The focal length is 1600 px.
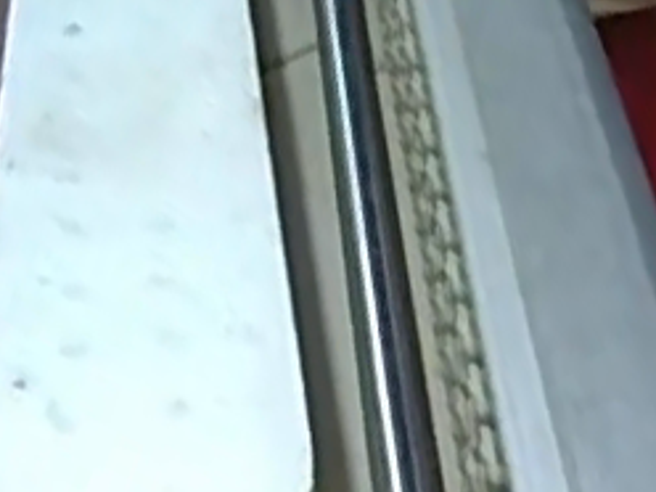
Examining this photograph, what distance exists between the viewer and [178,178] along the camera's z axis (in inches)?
19.21

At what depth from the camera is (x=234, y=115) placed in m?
0.513

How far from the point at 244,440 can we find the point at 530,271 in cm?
9.0

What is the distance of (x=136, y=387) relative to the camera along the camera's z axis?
0.422 metres

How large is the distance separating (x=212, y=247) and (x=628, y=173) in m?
0.133

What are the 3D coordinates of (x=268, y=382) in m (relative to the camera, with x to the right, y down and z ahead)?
(-0.016, 0.036, 0.422)

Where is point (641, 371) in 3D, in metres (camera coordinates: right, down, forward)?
(0.067, 0.027, 0.339)

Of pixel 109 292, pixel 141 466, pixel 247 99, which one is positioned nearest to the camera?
pixel 141 466

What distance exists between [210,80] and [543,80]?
143mm

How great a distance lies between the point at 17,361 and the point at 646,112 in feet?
2.812

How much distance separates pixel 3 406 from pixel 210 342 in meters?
0.057

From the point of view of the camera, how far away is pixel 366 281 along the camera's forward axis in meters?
0.492

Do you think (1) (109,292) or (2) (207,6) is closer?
(1) (109,292)

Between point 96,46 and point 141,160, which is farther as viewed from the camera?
point 96,46

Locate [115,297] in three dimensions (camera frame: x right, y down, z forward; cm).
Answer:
(-6.0, 1.5, 45.2)

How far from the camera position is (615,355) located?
0.342 metres

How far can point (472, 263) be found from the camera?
0.380 meters

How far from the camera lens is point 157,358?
1.409 ft

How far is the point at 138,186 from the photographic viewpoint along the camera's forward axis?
48.8 centimetres

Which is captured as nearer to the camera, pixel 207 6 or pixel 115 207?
pixel 115 207

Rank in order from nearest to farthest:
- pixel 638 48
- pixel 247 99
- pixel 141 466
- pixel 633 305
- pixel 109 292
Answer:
pixel 633 305
pixel 141 466
pixel 109 292
pixel 247 99
pixel 638 48

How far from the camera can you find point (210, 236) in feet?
1.540

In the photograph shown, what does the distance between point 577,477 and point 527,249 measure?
0.229 feet
